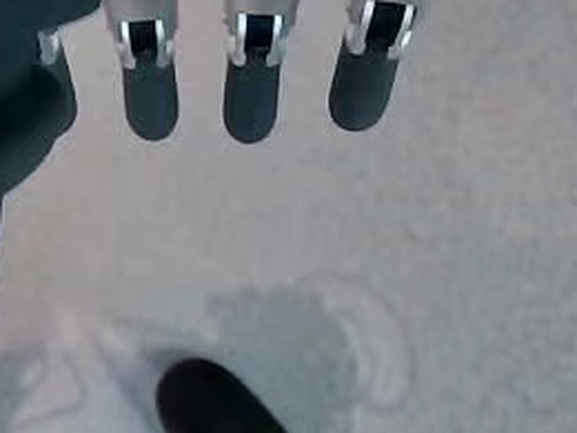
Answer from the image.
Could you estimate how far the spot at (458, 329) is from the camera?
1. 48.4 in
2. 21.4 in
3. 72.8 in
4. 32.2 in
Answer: 2. 21.4 in
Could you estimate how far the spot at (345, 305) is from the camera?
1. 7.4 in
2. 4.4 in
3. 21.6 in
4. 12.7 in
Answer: 3. 21.6 in
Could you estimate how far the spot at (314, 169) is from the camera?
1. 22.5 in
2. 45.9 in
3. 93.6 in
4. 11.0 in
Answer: 1. 22.5 in
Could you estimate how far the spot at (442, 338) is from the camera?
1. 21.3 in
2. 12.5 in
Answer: 1. 21.3 in
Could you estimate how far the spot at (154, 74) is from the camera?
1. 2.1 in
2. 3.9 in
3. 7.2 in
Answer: 3. 7.2 in
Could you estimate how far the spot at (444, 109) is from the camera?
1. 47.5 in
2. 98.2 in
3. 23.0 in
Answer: 3. 23.0 in
